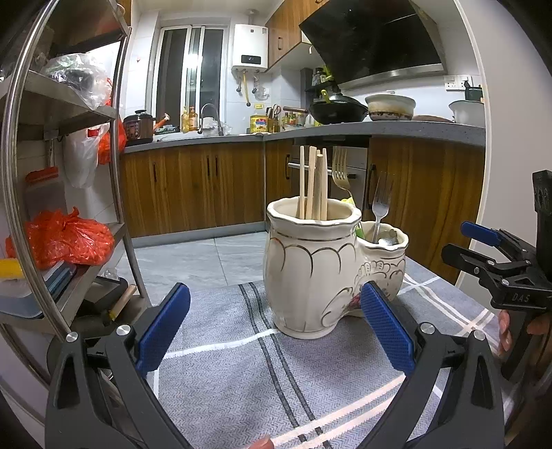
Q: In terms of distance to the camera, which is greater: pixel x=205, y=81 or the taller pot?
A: pixel x=205, y=81
